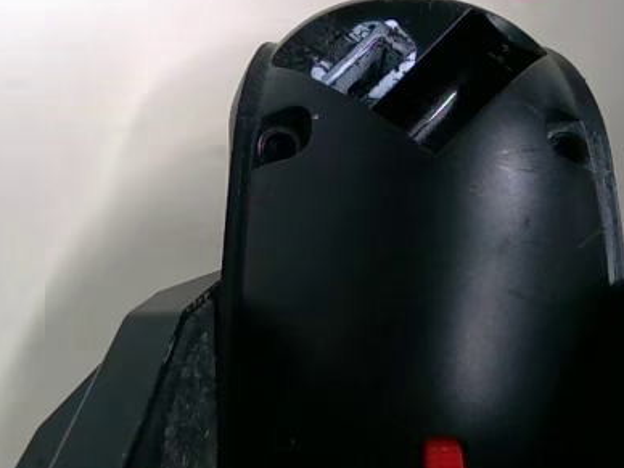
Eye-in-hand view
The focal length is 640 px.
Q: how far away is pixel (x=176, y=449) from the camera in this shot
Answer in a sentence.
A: The z-distance from the camera to pixel (x=176, y=449) is 2.6 in.
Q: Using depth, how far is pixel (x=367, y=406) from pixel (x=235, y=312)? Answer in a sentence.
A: The real-world distance between pixel (x=367, y=406) and pixel (x=235, y=312) is approximately 0.8 in.
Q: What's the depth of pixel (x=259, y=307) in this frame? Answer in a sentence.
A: The photo places pixel (x=259, y=307) at a depth of 3.2 in.
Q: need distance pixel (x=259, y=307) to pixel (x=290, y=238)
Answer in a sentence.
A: The Euclidean distance from pixel (x=259, y=307) to pixel (x=290, y=238) measures 0.4 in.
